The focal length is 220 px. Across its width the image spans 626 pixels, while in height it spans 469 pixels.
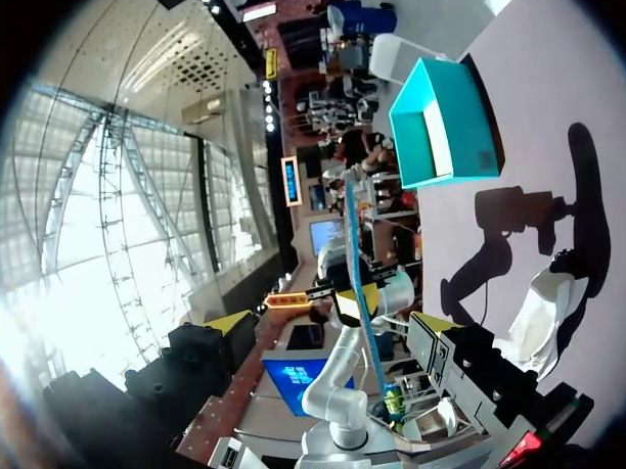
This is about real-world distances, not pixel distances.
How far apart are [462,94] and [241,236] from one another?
6.75 meters

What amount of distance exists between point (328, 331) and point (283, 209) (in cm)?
463.2

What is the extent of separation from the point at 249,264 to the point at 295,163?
353.5 centimetres

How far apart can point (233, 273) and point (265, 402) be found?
4.12 m

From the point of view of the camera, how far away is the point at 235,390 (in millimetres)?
2623

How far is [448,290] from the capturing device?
26.91 inches

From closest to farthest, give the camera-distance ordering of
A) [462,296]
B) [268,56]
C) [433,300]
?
1. [462,296]
2. [433,300]
3. [268,56]

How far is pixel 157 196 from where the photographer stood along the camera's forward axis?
4.04m

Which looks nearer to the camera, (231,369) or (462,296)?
(231,369)

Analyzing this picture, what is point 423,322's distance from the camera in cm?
8.7

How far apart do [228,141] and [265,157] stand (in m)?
1.53

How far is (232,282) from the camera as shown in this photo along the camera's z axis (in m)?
5.81

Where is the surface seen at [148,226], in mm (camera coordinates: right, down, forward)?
(-3653, -191, 3757)

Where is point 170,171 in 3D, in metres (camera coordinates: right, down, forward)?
(-3.661, -1.599, 4.446)

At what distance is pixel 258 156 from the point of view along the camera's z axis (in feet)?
21.91

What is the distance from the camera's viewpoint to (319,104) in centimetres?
398.7

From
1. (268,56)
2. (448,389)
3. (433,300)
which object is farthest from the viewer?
(268,56)

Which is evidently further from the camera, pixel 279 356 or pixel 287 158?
pixel 287 158

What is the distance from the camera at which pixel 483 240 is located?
44.1 cm

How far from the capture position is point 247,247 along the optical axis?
6675mm

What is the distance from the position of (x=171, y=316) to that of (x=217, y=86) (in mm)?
6024

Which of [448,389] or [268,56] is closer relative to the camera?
[448,389]

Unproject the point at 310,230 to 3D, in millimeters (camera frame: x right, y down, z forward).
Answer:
(-88, -140, 7394)
